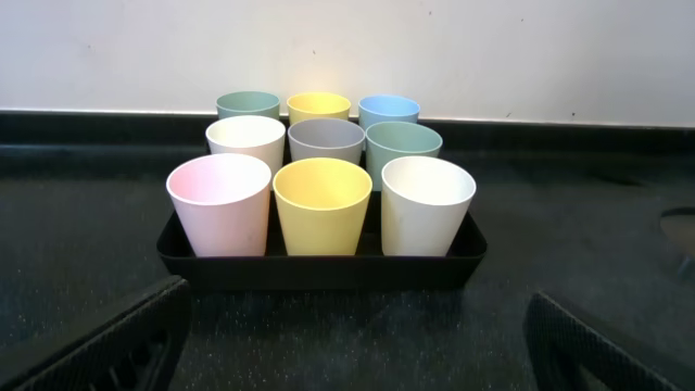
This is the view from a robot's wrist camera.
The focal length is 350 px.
> Teleop here, how wide is the yellow cup located at (x=321, y=185) so I can set the jaws?
64 millimeters wide.
> Can I get the width of the white cup located at (x=428, y=191)?
It's about 65 millimeters across.
> Range to the black tray?
It's about 271 millimeters away.
> Teleop here, how wide is the pink cup located at (x=218, y=185) so I can set the jaws?
Somewhere near 65 millimeters.
